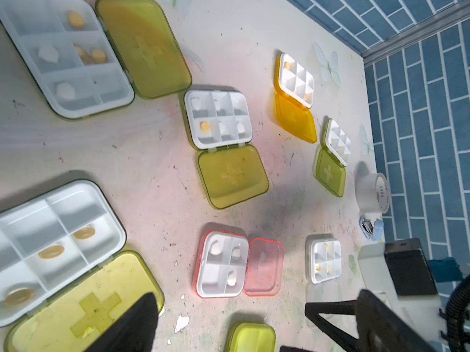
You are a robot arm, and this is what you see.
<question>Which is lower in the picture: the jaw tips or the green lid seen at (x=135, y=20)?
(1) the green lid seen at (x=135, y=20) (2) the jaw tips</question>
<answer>2</answer>
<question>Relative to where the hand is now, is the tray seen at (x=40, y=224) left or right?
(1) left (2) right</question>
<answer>1</answer>
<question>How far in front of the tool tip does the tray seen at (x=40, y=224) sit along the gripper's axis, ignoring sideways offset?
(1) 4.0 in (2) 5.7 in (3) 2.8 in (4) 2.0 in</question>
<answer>3</answer>
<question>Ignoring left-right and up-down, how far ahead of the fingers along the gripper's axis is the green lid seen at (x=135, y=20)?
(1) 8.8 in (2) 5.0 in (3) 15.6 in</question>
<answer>1</answer>
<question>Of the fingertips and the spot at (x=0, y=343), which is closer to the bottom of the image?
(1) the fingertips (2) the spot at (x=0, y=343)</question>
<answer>2</answer>
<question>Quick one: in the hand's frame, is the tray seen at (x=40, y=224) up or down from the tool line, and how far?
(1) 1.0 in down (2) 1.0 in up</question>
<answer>1</answer>
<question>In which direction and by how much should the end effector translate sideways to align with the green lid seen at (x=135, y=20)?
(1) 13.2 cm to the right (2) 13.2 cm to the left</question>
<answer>2</answer>
